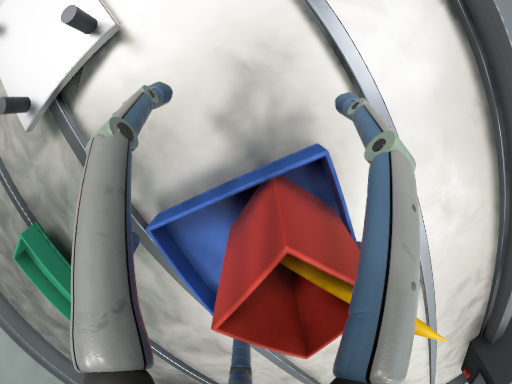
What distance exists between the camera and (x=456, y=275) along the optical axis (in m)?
0.252

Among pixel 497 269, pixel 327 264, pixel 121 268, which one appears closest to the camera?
pixel 121 268

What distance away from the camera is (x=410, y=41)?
15.2 cm

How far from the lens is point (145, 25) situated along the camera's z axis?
0.499ft

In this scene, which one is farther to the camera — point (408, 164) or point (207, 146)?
point (207, 146)

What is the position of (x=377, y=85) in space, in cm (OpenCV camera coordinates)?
(10.2, -9.0, 17.0)

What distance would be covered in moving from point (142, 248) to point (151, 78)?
0.556 ft

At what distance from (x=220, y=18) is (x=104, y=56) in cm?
10.9

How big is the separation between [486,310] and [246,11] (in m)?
0.663

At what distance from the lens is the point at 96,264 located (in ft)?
0.125

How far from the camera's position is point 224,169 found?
19.9 centimetres

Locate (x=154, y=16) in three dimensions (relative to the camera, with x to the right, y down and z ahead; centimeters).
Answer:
(-8.5, -14.6, 15.0)

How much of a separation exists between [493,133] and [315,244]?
0.277 meters

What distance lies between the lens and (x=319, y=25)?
0.149 meters

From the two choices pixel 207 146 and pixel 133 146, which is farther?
pixel 207 146

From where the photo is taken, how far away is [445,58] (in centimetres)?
15.4

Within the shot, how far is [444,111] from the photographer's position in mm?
174

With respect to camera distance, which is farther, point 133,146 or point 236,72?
point 236,72

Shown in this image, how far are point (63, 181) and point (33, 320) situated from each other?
46.4cm

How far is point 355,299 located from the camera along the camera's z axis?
1.70 inches

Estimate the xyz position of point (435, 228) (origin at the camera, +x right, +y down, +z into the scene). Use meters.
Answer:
(0.208, 0.042, 0.221)

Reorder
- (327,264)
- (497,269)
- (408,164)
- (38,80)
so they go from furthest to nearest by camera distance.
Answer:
(497,269)
(38,80)
(327,264)
(408,164)

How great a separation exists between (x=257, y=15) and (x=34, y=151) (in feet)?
0.904
